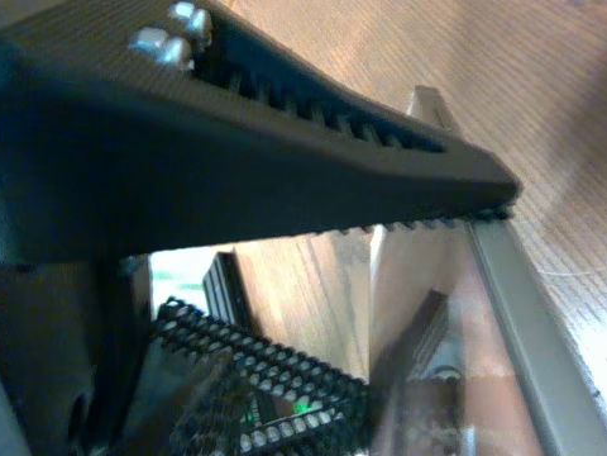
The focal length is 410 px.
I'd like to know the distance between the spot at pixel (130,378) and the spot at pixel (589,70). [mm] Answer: 235 mm
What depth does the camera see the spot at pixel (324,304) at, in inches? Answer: 13.9 in
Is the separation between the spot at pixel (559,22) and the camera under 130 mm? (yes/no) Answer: no
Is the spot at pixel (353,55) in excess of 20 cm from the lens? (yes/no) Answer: yes
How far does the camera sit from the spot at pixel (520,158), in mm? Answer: 217 mm
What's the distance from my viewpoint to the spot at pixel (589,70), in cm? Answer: 19.2 cm
